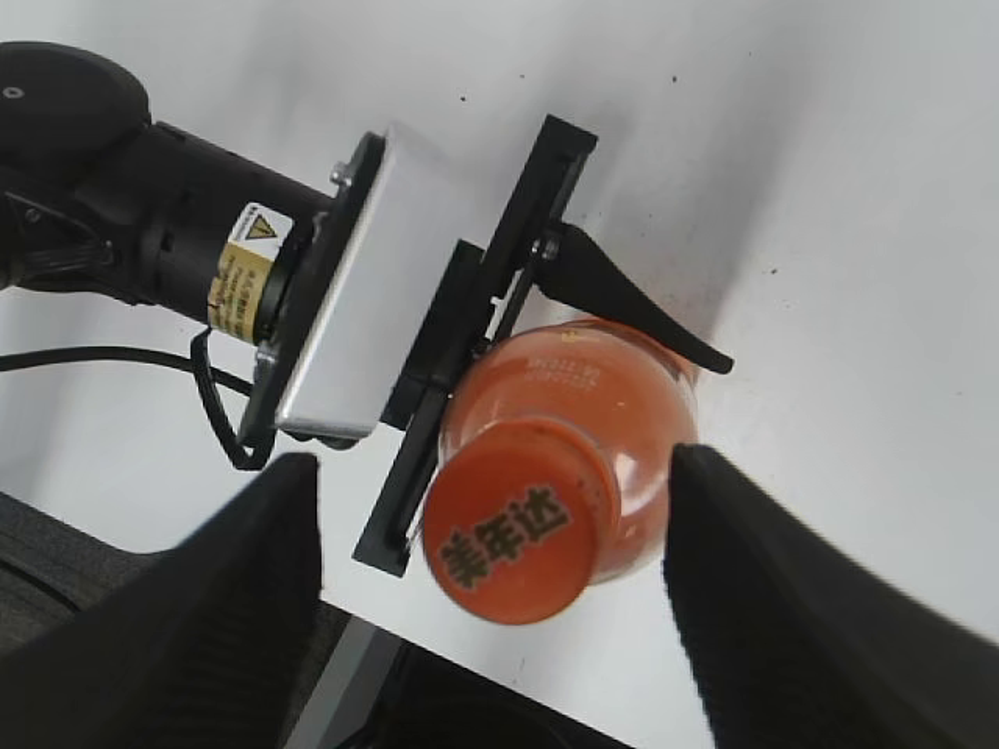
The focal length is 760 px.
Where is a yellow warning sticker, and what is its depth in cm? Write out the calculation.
Pixel: (241, 276)
Edges: (211, 285), (259, 297)
Apparent size = √((259 - 211)² + (297 - 285)²) = 49 px
Actual size ≈ 1.5 cm
Depth = focal length × actual size / apparent size = 760 × 1.5 / 49 = 23.3 cm
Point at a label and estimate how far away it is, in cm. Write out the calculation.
Pixel: (261, 230)
Edges: (238, 219), (282, 241)
Apparent size = √((282 - 238)² + (241 - 219)²) = 49 px
Actual size ≈ 1.5 cm
Depth = focal length × actual size / apparent size = 760 × 1.5 / 49 = 23.3 cm
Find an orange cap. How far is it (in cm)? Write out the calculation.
Pixel: (522, 514)
Edges: (471, 612), (565, 425)
Apparent size = √((565 - 471)² + (612 - 425)²) = 209 px
Actual size ≈ 3.2 cm
Depth = focal length × actual size / apparent size = 760 × 3.2 / 209 = 11.6 cm
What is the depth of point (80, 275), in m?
0.233
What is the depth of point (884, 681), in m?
0.064
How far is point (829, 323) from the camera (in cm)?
32.8
